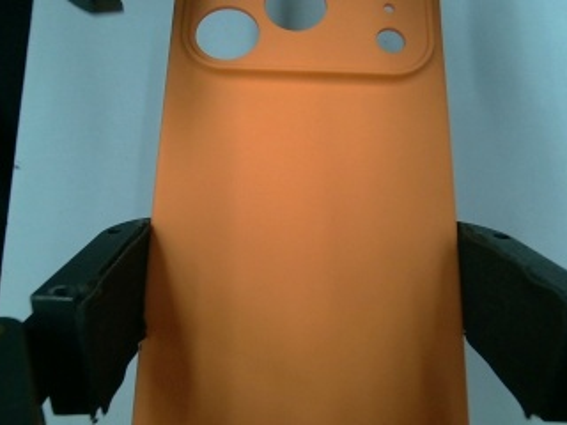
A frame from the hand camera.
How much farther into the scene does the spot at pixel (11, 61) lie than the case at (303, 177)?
7.2 inches

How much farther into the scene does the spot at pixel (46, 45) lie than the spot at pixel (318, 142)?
3.6 inches

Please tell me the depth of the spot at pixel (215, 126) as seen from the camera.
3.4 inches

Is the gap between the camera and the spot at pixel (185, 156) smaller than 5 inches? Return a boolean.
true

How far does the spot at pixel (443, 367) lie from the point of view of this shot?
3.1 inches

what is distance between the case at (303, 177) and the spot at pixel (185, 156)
1.0 inches

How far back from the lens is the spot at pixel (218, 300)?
3.1 inches

